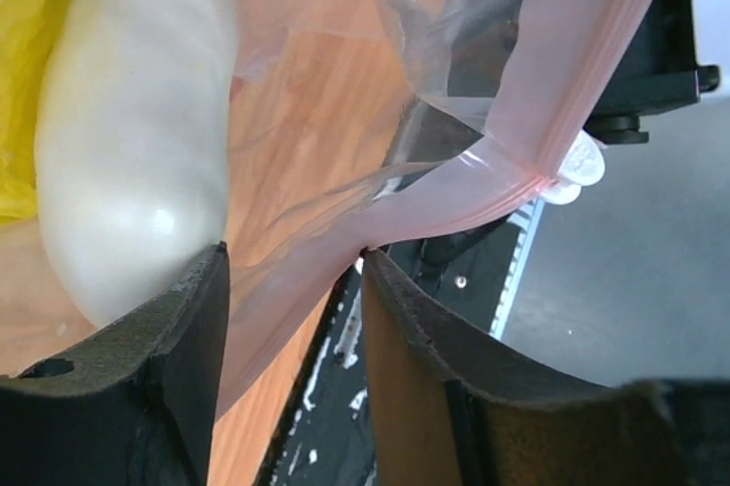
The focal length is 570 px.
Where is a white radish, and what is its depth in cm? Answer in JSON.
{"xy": [132, 115], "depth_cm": 14.1}
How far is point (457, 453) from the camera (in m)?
0.062
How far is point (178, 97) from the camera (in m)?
0.149
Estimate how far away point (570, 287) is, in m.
0.432
